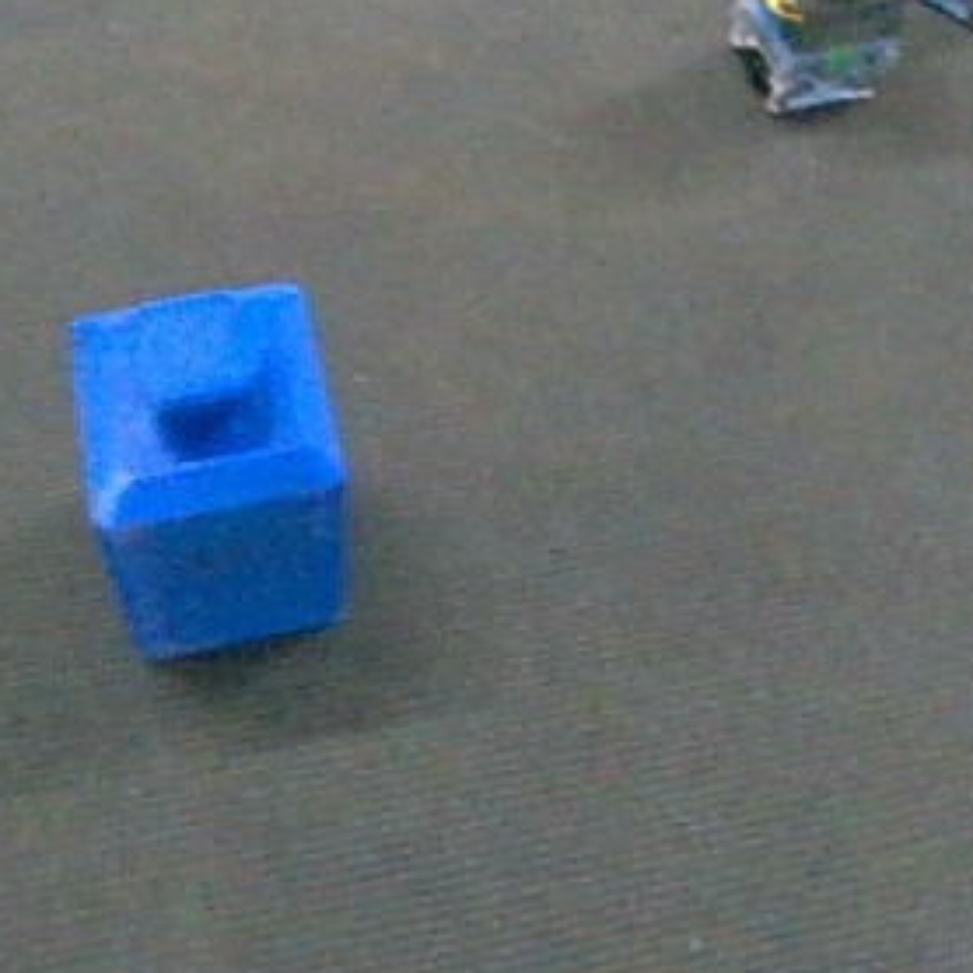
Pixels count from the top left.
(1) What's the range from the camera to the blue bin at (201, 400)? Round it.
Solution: About 24 cm.
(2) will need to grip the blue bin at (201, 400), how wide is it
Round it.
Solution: About 4 cm.
